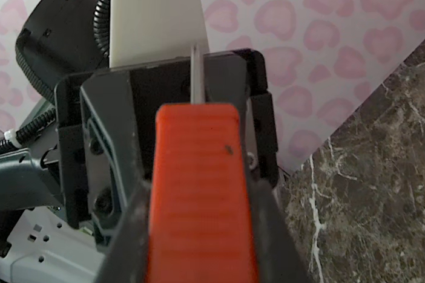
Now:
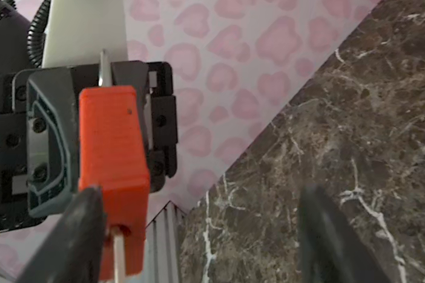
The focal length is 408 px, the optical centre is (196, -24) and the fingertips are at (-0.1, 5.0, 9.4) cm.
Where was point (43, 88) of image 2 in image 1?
[96, 108]
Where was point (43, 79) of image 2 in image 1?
[97, 94]
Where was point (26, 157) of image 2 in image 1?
[87, 181]
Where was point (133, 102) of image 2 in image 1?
[234, 132]
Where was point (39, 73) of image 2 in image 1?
[96, 82]
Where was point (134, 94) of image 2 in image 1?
[234, 118]
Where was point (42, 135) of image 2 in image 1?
[102, 159]
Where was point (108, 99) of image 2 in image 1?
[196, 125]
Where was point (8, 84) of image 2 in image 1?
[77, 83]
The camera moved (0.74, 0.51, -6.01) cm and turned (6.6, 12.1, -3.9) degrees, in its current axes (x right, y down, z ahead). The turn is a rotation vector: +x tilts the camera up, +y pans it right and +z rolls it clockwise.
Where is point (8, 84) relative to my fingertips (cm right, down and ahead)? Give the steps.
Match in image 1: (77, 83)
Lens distortion: small
With the camera's turn undone = (77, 83) rotated by (-6.6, -12.1, 3.9) degrees = (-41, 135)
Disparity in y = 135 - 84 = 51 px
Pixels from centre = 135 - (-24) = 159 px
Depth = (focal length * move down - pixels from centre * move ahead) / disparity = (408 * 0.51 - 159 * (-6.01)) / 51 = (208.08 - (-955.59)) / 51 = 1163.67 / 51 = 22.8 cm
Right of the camera ~ -10.5 cm
Down from the camera ~ 5.6 cm
Offset = (right, down, depth) - fingertips = (-10.5, 5.6, 22.8) - (-0.1, 5.0, 9.4) = (-10.4, 0.6, 13.4) cm
Between the fingers? no
